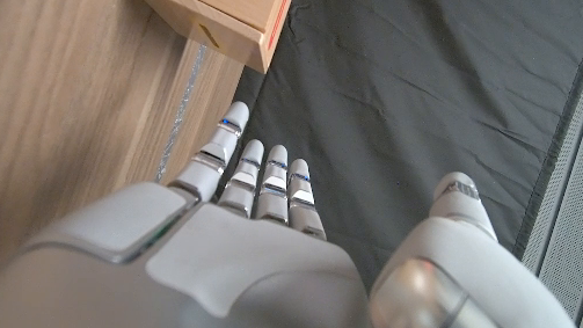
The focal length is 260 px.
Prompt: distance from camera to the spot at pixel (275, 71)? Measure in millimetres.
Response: 593 mm

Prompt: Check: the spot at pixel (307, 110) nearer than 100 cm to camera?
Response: Yes

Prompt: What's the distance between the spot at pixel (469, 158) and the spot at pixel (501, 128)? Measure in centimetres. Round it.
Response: 12 cm

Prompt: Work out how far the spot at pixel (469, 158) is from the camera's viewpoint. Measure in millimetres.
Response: 645 mm

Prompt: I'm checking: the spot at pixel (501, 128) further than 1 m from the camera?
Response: No

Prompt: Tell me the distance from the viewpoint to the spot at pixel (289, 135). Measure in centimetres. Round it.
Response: 60 cm

